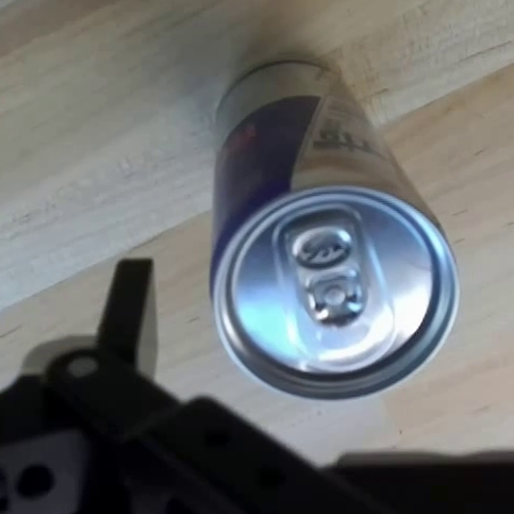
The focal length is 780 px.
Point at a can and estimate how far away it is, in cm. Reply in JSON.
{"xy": [334, 287], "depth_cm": 16.3}
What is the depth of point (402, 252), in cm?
16.0
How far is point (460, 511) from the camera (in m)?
0.089
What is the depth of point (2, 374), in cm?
32.6
